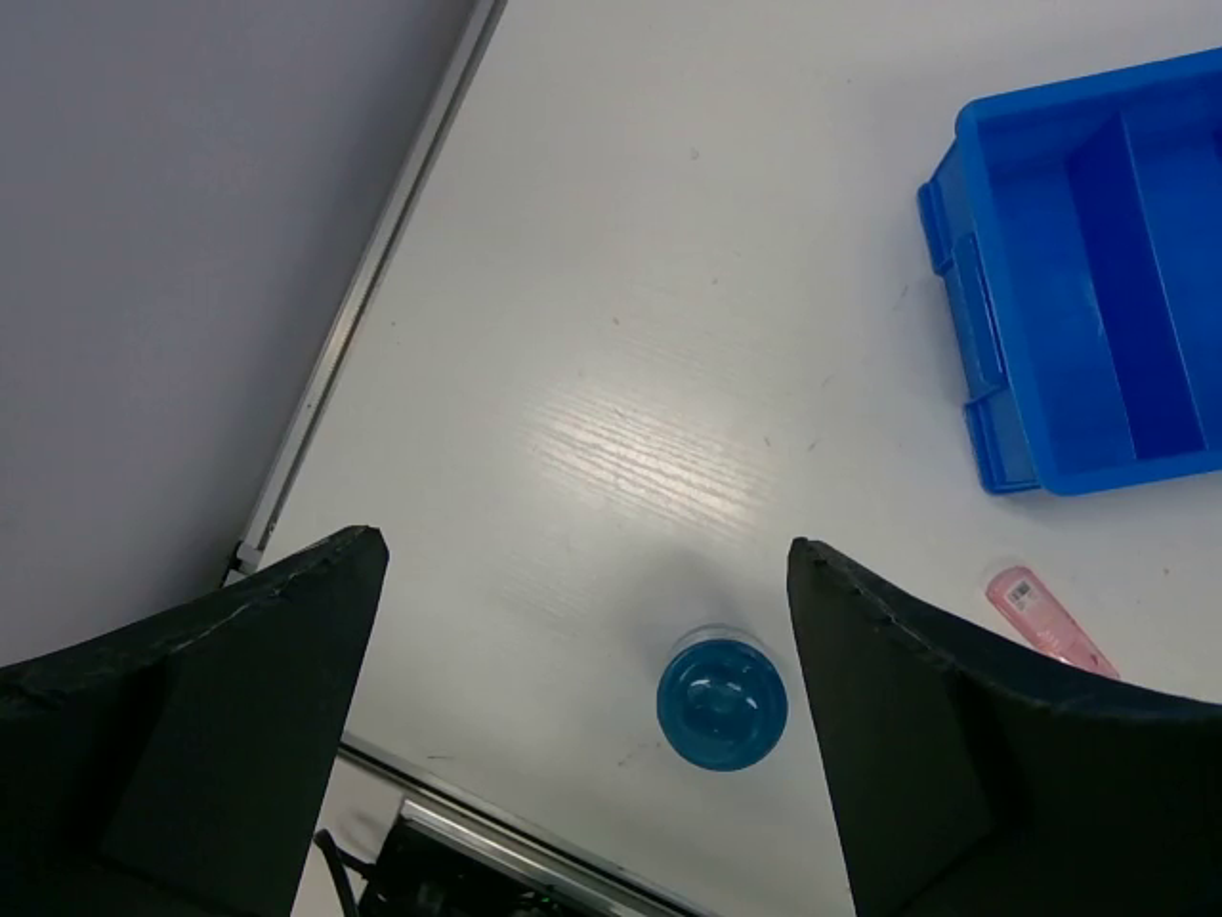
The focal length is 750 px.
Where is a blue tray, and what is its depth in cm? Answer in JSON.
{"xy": [1072, 205], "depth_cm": 43.4}
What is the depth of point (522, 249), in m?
0.475
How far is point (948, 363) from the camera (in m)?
0.440
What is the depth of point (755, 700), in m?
0.356
